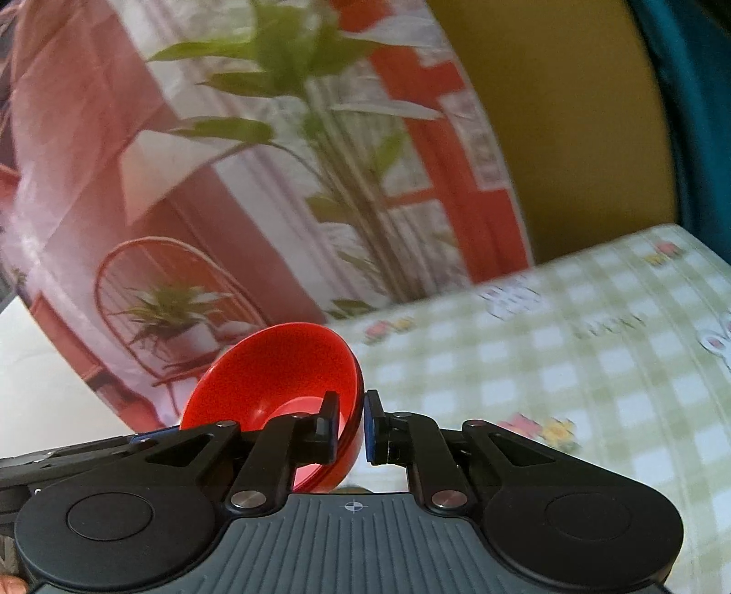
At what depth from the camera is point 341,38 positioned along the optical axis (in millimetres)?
336

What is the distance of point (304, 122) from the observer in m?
0.42

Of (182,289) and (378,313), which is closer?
(378,313)

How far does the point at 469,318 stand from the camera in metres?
0.44

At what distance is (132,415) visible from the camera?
91.4 cm

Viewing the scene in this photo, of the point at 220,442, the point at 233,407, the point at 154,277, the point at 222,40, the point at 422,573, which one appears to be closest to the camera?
the point at 422,573

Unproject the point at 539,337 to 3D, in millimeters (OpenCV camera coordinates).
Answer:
(218, 19, 352)

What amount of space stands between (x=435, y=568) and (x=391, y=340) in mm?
448

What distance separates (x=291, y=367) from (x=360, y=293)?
0.42 meters

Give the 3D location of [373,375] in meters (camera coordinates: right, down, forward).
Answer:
(0.030, 0.072, 0.445)

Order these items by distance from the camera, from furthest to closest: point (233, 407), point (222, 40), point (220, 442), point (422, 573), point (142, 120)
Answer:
point (142, 120) → point (222, 40) → point (233, 407) → point (220, 442) → point (422, 573)

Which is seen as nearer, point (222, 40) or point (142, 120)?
point (222, 40)

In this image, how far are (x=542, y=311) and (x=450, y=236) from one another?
187 mm

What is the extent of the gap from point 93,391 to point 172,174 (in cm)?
80.4

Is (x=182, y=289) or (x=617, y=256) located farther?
(x=182, y=289)

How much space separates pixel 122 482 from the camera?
0.05 m

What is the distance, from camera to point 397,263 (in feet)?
1.82

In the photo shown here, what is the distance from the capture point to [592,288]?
0.36 meters

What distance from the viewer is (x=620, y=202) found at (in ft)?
1.28

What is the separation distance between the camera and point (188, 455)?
0.241 ft

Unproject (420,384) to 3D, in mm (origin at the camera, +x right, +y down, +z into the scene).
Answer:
(82, 74, 390)

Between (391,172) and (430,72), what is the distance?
0.16 metres

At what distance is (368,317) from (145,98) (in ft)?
1.75
